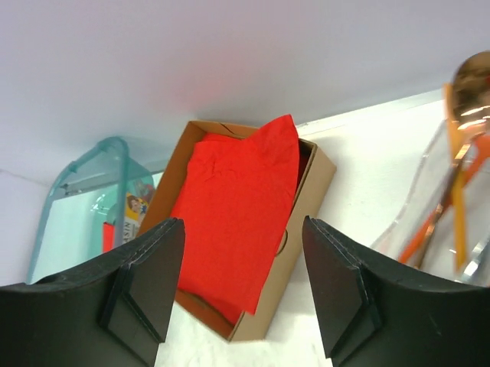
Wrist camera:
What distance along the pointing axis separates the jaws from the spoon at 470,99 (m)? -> Roughly 0.096 metres
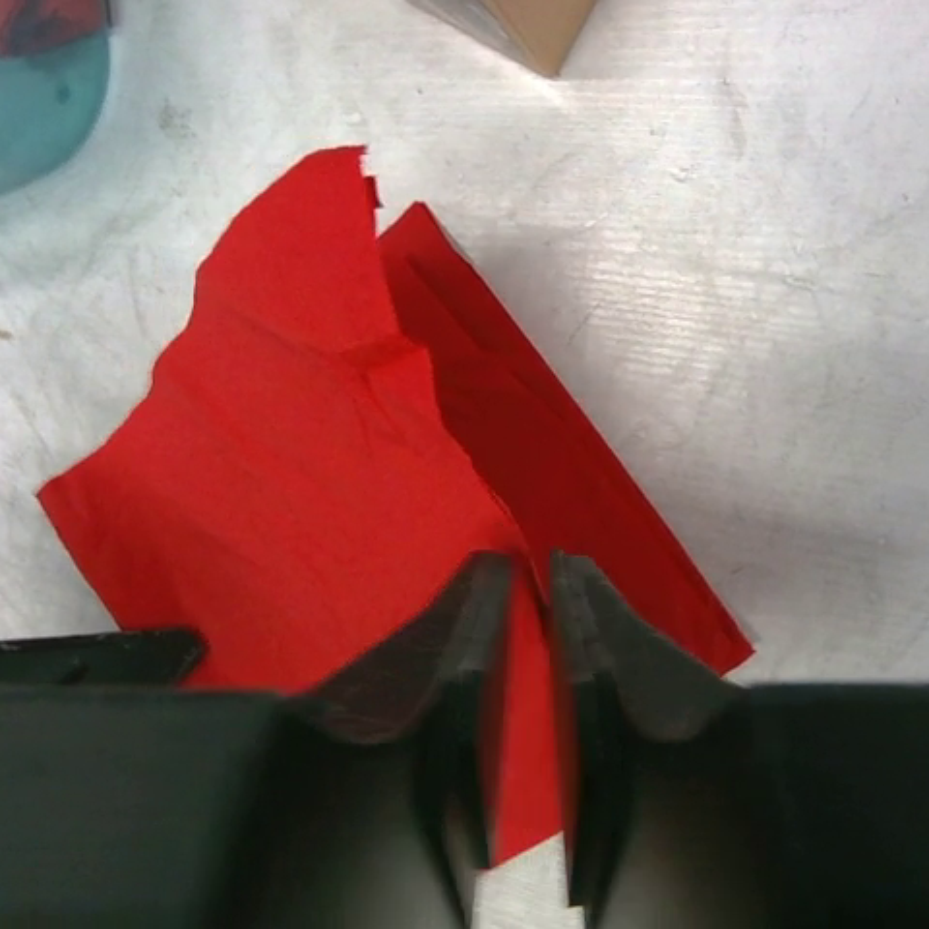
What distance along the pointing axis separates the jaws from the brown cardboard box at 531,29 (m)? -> Roughly 0.163 metres
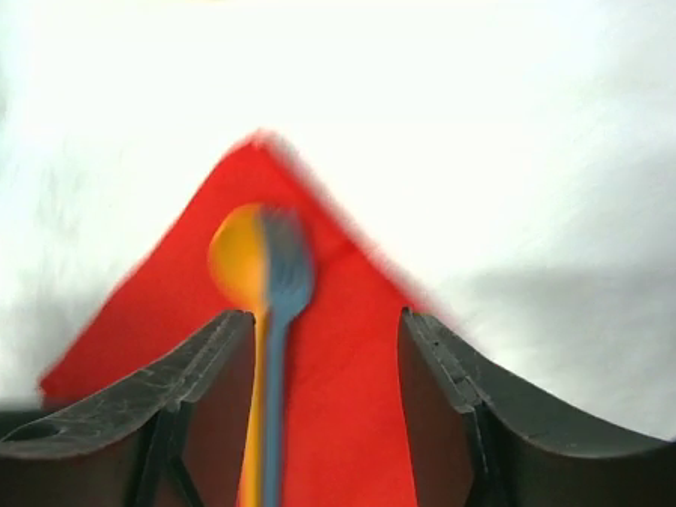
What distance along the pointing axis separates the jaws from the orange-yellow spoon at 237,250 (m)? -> Roughly 0.084 metres
